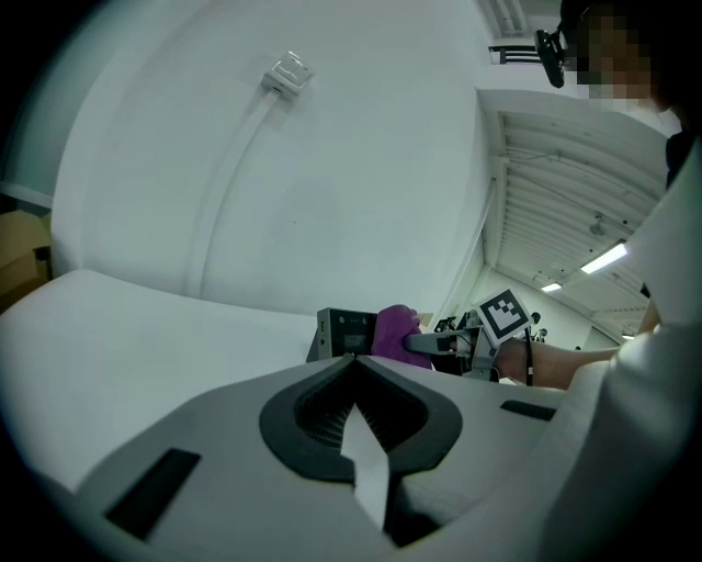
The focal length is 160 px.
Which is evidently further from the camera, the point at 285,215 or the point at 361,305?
the point at 361,305

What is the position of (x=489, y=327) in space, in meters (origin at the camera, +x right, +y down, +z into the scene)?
(0.182, 0.062, 0.178)

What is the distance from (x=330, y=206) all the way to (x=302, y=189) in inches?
3.56

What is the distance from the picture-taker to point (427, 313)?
1.430 m

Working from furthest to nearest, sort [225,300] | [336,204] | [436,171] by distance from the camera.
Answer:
[436,171] > [336,204] > [225,300]

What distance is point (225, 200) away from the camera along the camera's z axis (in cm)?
26.1

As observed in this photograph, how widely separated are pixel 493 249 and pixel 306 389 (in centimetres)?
512.4

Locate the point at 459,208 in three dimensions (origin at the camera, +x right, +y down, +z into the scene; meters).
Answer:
(0.757, -0.515, 1.001)

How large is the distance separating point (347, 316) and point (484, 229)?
3785mm

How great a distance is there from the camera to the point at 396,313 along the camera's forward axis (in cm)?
28.3

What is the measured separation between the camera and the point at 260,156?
0.869 ft

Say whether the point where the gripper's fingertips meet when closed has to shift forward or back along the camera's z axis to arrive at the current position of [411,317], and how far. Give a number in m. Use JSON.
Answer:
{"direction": "forward", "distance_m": 0.177}

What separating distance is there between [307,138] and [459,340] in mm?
494

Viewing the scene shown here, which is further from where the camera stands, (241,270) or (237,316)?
(241,270)

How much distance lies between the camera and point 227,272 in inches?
12.51

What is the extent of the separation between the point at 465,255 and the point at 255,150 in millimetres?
2009

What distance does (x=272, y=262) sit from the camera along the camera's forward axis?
379mm

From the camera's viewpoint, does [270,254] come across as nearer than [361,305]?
Yes

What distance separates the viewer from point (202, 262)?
0.899ft

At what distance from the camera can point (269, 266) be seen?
0.377 metres

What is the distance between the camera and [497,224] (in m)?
2.387

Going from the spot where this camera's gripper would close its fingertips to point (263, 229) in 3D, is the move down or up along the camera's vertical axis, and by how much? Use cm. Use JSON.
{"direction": "up", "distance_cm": 16.7}

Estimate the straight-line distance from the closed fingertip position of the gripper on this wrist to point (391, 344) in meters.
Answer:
0.170

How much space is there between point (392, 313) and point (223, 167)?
42.1 centimetres

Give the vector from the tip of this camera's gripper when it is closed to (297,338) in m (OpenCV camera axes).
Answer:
(-0.114, 0.060, 0.195)

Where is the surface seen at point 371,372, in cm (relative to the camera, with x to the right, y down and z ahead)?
(1.0, 4.9, 8.2)

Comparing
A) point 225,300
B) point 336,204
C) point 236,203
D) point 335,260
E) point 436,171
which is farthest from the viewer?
point 436,171
